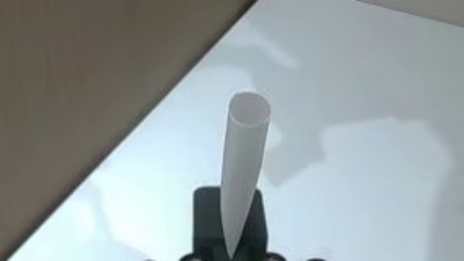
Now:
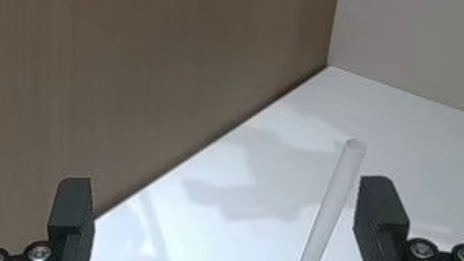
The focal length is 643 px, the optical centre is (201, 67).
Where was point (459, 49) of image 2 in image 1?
out of view
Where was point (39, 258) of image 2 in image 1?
on the gripper
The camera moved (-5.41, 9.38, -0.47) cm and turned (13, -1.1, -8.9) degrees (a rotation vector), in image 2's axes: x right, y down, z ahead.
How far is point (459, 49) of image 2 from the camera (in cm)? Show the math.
Same point in image 1: out of view, so can't triangulate
Estimated depth ≈ 72.9 cm
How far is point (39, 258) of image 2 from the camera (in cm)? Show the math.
Same point in image 1: it moves with the camera, so can't triangulate
Estimated depth ≈ 14.7 cm
